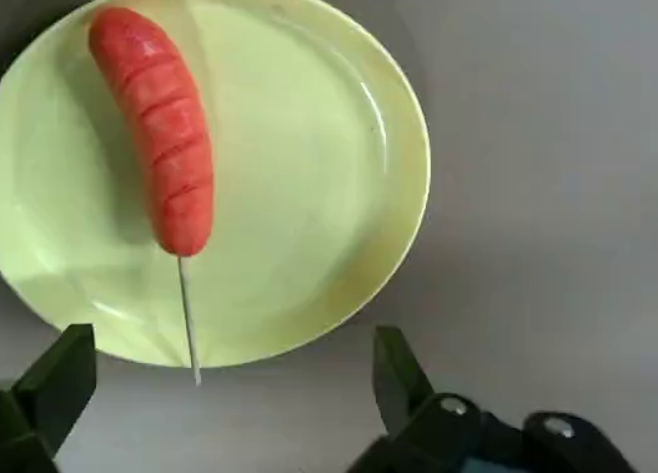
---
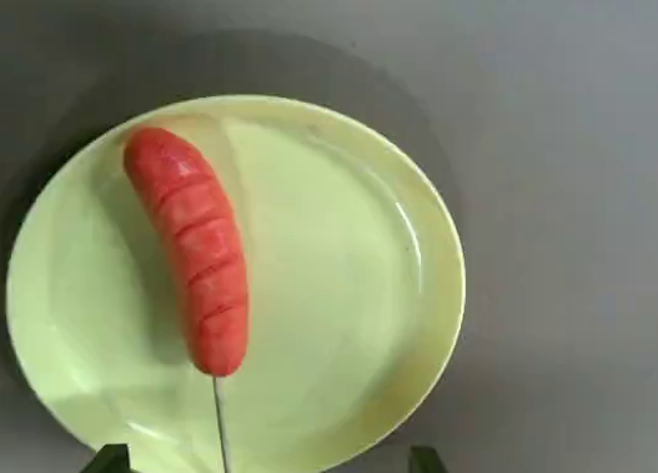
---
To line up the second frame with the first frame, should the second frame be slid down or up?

up

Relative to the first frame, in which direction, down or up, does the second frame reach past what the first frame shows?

up

